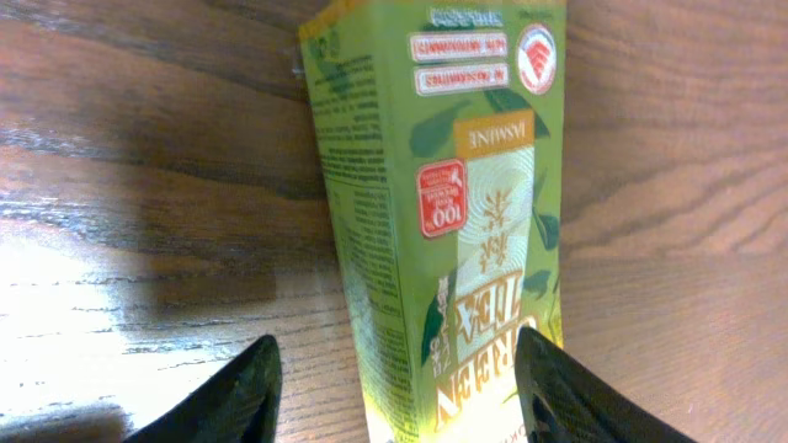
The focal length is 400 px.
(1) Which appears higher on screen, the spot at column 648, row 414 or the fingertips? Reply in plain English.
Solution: The fingertips are higher in the picture.
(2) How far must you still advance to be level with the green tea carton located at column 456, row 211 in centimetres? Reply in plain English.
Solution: The approach-axis offset between the TCP and the green tea carton is 0.7 cm.
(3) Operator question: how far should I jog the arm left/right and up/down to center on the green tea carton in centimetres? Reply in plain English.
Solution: To point right at the green tea carton, I need to shift 1.4 cm right and 3.7 cm up.
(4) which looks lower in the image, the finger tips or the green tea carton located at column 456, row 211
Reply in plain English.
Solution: The finger tips are lower in the image.
